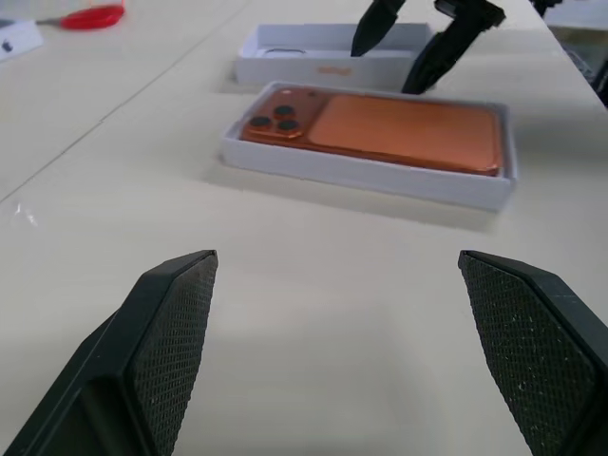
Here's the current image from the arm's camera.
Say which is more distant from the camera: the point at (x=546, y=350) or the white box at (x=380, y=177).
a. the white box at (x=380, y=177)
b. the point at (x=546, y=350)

a

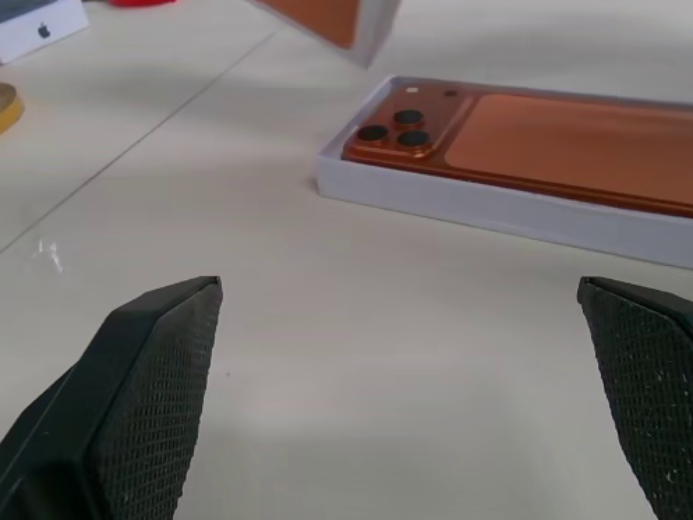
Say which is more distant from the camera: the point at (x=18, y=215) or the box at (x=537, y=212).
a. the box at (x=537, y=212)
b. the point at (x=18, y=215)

b

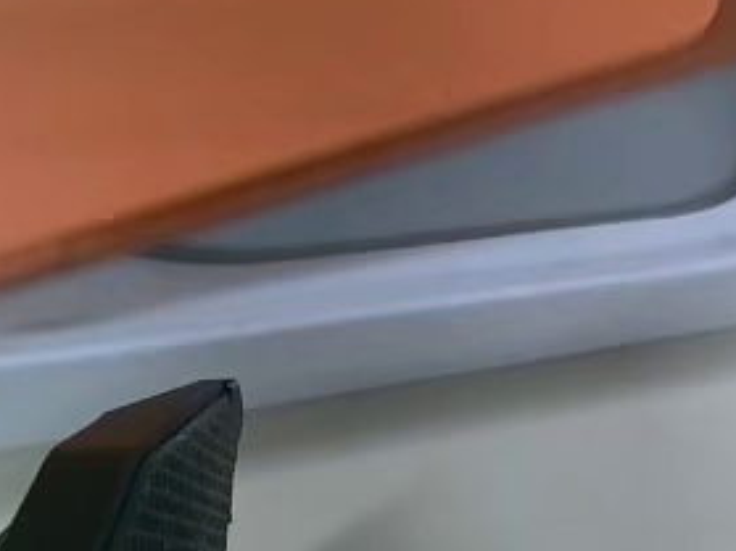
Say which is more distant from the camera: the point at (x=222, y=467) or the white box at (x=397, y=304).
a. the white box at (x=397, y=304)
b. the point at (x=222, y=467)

a

